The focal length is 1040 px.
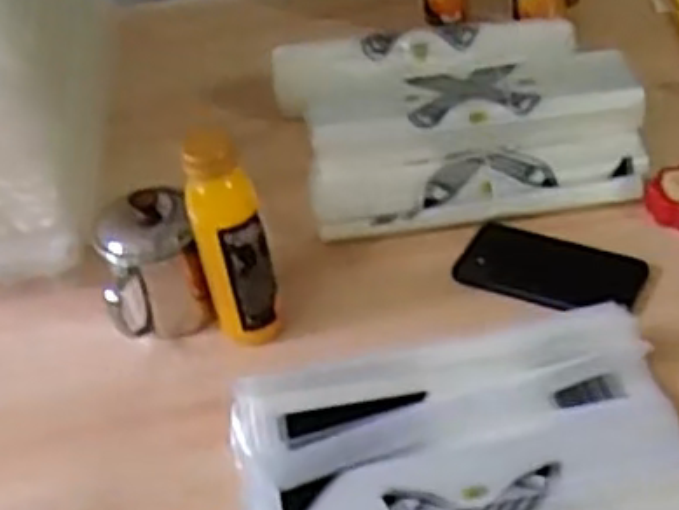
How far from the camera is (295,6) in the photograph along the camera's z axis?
1236 millimetres

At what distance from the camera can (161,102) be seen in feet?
3.72

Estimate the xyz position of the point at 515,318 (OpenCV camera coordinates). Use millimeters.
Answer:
(135, 49, 794)

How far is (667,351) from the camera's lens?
2.518 feet

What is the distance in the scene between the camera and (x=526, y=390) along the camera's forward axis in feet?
2.40

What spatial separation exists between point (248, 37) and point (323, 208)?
0.38 m

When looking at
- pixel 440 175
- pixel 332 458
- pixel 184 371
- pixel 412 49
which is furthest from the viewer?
pixel 412 49

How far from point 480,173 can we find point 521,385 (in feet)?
0.77

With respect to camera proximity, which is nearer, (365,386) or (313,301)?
(365,386)

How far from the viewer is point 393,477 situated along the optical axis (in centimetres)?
68.5

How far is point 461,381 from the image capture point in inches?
29.26

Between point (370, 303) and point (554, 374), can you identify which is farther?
point (370, 303)

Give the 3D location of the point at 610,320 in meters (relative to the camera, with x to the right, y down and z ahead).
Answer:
(0.197, 0.047, 0.748)

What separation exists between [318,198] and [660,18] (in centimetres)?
43.8

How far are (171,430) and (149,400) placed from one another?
0.138 feet

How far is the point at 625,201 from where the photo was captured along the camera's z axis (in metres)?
0.88

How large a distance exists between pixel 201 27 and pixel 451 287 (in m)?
0.53

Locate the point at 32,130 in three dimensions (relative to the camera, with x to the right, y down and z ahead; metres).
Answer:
(-0.240, -0.096, 0.849)

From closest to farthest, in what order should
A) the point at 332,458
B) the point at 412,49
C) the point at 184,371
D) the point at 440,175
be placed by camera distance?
the point at 332,458, the point at 184,371, the point at 440,175, the point at 412,49

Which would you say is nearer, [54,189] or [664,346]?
[664,346]

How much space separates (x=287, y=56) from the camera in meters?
1.03

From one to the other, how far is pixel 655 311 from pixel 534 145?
0.607 ft

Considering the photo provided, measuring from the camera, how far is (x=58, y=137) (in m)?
0.86
